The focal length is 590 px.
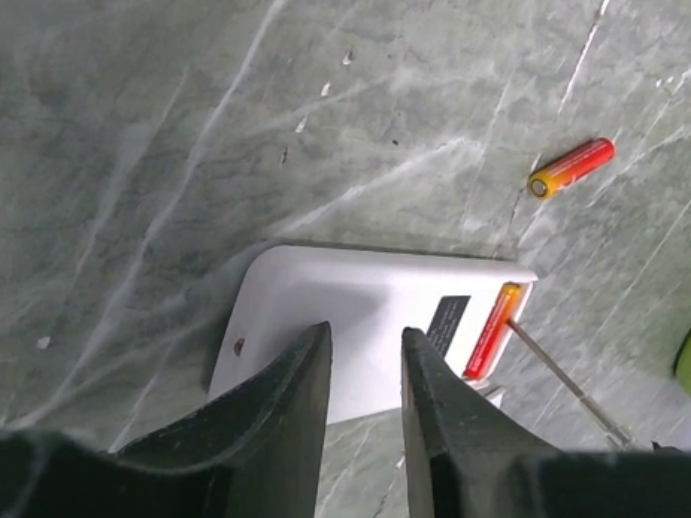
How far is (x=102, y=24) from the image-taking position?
0.108 meters

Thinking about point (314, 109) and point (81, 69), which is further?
point (314, 109)

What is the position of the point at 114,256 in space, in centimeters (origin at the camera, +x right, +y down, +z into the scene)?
(-5.0, -0.1, 13.0)

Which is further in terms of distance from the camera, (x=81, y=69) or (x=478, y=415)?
(x=81, y=69)

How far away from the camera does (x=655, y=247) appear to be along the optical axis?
0.339 metres

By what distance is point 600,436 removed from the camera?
0.450 m

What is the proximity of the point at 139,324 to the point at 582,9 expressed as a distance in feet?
0.556

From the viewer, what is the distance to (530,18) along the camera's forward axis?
17.8 centimetres

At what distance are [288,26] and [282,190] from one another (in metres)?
0.039

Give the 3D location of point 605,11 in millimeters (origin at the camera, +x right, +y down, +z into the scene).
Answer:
(91, -87, 199)

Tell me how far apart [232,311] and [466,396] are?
78mm

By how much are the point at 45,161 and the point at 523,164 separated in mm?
157

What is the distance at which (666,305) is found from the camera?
1.331ft

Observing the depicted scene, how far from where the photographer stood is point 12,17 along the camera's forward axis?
100mm

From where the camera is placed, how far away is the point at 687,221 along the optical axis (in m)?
0.355

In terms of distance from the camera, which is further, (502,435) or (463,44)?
(463,44)

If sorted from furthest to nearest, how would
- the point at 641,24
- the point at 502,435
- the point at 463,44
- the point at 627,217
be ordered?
the point at 627,217, the point at 641,24, the point at 463,44, the point at 502,435

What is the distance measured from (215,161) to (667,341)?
0.441 m

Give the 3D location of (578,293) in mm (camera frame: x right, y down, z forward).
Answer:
(121, 18, 296)

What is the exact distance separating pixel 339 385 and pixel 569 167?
0.121m

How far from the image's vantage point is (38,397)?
0.134 meters

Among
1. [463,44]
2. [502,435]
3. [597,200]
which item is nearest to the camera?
[502,435]

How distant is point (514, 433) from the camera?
0.080m
